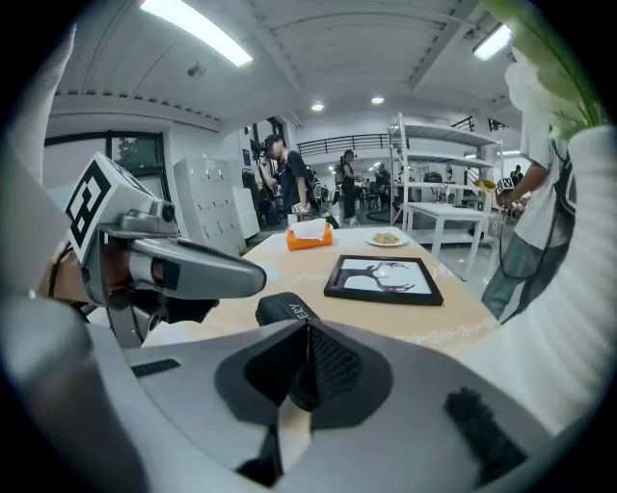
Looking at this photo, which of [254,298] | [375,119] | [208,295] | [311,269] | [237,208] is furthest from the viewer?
[375,119]

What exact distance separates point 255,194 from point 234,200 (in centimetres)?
77.6

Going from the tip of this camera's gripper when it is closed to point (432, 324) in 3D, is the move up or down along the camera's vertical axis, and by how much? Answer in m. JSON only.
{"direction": "down", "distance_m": 0.056}

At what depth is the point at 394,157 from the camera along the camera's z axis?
6.454 feet

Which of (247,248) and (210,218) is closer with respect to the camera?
(210,218)

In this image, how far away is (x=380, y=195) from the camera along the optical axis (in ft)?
12.91

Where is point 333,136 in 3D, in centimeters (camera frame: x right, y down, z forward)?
(69.7, -349.6, 389.5)

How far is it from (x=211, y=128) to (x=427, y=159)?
3.89 meters

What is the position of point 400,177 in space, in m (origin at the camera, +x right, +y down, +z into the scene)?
(1.412, -1.097, 1.950)

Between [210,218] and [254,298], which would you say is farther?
[210,218]

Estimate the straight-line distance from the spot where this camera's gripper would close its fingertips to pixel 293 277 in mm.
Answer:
226

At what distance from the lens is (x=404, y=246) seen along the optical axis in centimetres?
40.4

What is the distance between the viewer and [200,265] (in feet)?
0.27

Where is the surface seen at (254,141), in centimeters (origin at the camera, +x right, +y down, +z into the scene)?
(-160.3, -299.6, 340.8)

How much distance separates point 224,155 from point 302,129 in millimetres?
2752

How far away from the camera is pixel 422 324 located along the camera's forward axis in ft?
0.52

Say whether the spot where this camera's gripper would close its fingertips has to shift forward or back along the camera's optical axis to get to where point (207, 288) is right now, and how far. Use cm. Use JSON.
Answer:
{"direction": "back", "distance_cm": 1.9}

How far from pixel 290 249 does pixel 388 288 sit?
331mm

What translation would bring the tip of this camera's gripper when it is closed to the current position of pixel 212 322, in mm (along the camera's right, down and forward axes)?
(-169, 82, 108)

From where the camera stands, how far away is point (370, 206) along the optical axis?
13.069 feet

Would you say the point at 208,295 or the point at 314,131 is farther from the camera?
the point at 314,131

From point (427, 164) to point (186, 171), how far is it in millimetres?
3800

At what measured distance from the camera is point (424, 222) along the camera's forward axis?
8.575 ft

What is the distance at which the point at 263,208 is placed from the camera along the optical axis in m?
3.46

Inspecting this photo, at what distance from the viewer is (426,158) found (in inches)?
63.72

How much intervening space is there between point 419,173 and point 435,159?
0.37 meters

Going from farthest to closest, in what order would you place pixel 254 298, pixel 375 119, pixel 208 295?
pixel 375 119, pixel 254 298, pixel 208 295
